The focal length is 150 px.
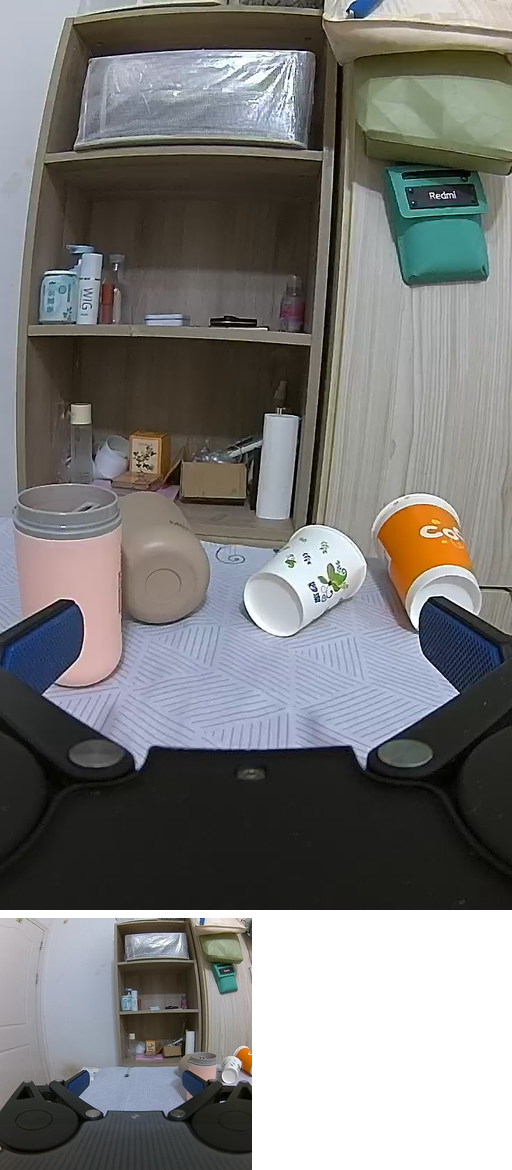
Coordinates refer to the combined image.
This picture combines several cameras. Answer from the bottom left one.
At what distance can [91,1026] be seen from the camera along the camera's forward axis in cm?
120.2

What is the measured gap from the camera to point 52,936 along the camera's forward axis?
1074mm

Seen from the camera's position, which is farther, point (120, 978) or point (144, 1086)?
point (120, 978)

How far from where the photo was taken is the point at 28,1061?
1053 mm

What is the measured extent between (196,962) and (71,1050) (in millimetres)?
1216

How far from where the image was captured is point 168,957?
0.672 metres

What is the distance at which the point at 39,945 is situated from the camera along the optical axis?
38.51 inches

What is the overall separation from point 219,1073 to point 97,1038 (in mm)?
990

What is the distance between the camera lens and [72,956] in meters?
1.101

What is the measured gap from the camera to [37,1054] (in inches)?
46.49

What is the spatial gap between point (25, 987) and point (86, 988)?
57.8 centimetres

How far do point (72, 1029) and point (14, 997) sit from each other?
2.011 ft

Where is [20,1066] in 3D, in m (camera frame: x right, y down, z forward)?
(-0.881, 0.193, 0.953)

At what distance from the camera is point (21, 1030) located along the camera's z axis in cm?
98.0

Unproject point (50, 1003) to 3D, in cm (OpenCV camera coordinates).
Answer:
(-74.1, -38.1, 121.9)

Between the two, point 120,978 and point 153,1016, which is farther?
point 153,1016

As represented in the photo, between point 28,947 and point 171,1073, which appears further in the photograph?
point 28,947

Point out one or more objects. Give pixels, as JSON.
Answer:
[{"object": "white door", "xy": [6, 1005]}]
